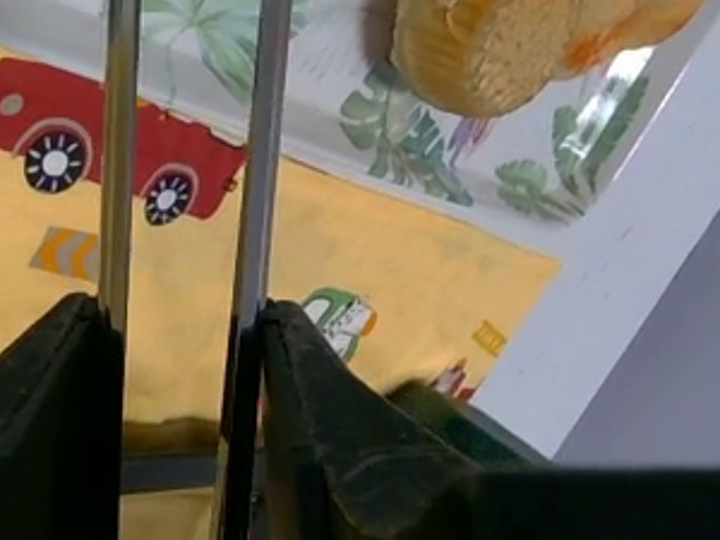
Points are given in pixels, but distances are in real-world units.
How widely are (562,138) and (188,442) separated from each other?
232 mm

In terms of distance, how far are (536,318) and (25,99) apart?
0.419 m

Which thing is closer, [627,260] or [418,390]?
[418,390]

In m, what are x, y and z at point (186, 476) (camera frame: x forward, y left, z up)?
(0.338, 0.063, -0.074)

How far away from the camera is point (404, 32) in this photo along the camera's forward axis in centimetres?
28.9

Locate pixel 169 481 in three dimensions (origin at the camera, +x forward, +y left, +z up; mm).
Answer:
(333, 68, -75)

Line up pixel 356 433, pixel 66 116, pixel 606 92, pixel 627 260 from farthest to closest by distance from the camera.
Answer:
pixel 627 260 > pixel 606 92 > pixel 66 116 > pixel 356 433

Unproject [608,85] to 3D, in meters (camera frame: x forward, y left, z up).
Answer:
(0.467, -0.117, 0.089)

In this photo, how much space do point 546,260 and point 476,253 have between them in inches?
3.44

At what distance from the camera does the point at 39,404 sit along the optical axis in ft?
0.327

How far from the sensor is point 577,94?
0.448m

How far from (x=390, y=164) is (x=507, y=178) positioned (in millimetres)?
100

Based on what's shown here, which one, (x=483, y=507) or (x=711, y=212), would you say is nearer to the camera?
(x=483, y=507)

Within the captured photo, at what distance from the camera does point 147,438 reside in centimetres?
34.0

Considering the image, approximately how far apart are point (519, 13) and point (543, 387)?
1.421 feet

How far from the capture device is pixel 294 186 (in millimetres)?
326

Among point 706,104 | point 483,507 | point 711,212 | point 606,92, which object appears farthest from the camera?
point 711,212

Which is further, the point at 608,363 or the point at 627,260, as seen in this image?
the point at 608,363

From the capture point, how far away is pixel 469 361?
54.3 centimetres

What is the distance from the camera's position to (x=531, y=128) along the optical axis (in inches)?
16.99

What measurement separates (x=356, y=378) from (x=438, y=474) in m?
0.027

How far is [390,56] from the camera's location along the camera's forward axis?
1.042ft

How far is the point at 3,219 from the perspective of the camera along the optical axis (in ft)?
0.774
